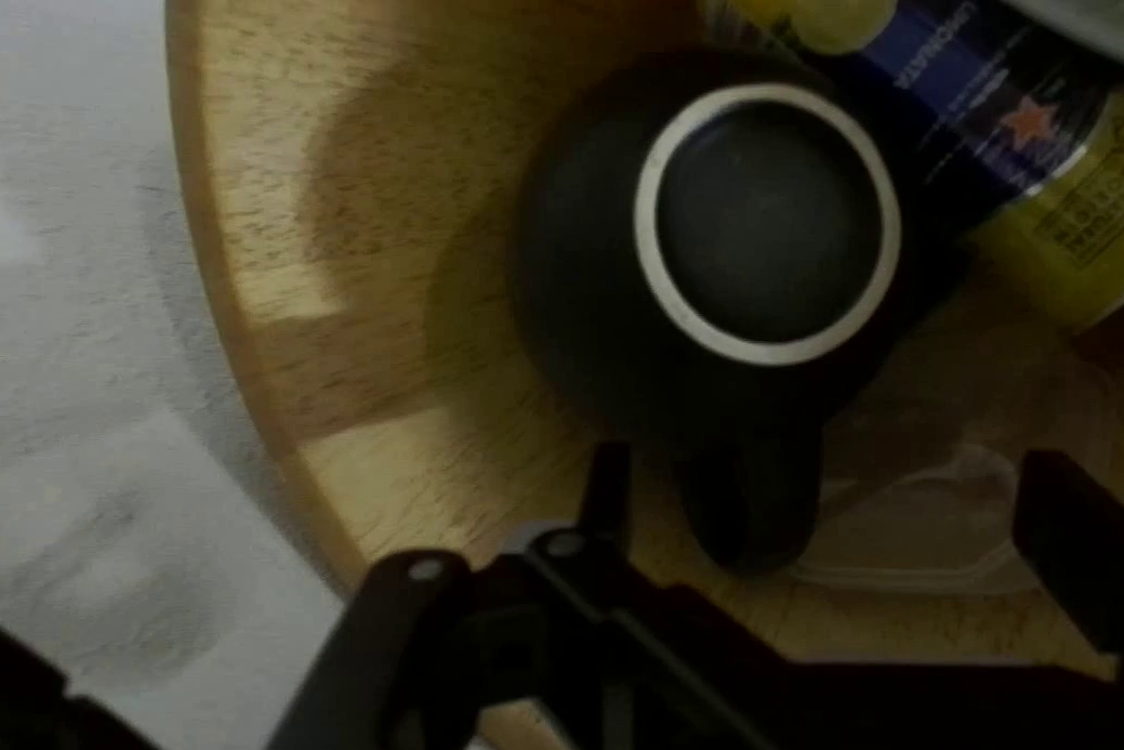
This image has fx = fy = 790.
The dark mug is approximately 0.090 meters in width.
